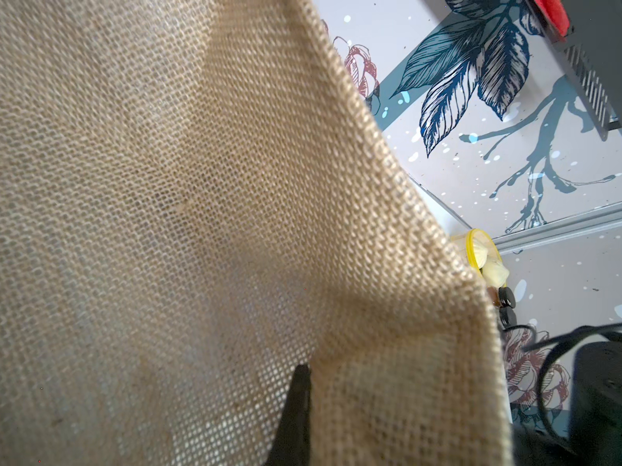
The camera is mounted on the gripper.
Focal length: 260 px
Which object, the surface at (x=533, y=209) or the surface at (x=416, y=246), has more distance to the camera? Answer: the surface at (x=533, y=209)
How far off is the surface at (x=539, y=308) from whoever took this picture? Answer: roughly 73.3 cm
How far is the surface at (x=361, y=87) from where the picture was taken? Answer: roughly 56.4 cm
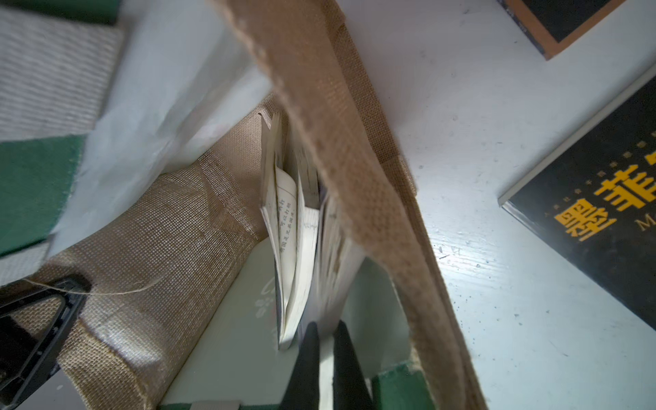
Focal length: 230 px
Which object, the surface at (x=159, y=155) or the surface at (x=585, y=353), has more distance to the camera? Answer: the surface at (x=585, y=353)
How far off is the surface at (x=484, y=243) from whoever took this picture? Answer: roughly 22.9 cm
How far is the surface at (x=139, y=246) from where the picture was taken? Answer: roughly 18.2 cm
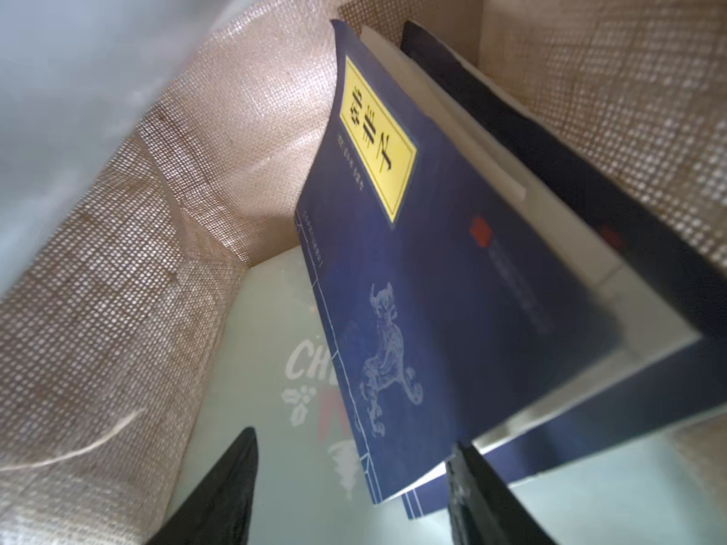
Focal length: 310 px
Which object, the surface at (x=394, y=111) or the surface at (x=152, y=123), has more distance to the camera? Answer: the surface at (x=152, y=123)
How far off is the surface at (x=223, y=507) from whoever took this picture? Answer: roughly 7.1 cm
How far is the surface at (x=131, y=225) from where the picture was taken? Answer: roughly 13.8 cm
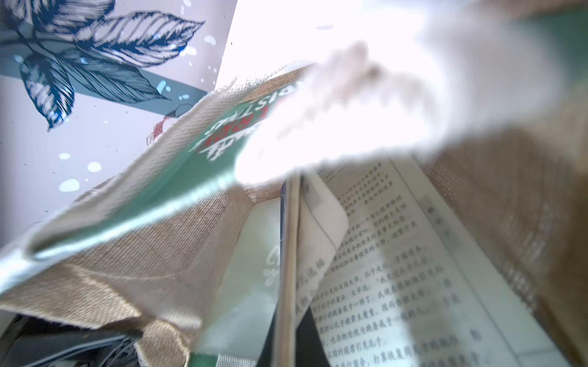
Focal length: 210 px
Which object, the surface at (x=299, y=285) or the surface at (x=124, y=12), has more distance to the camera? Answer: the surface at (x=124, y=12)
How far off is the surface at (x=65, y=87) from whoever took this picture? Answer: roughly 40.0 cm
How far is the surface at (x=138, y=71) from where the picture was taken? Answer: roughly 45.6 cm
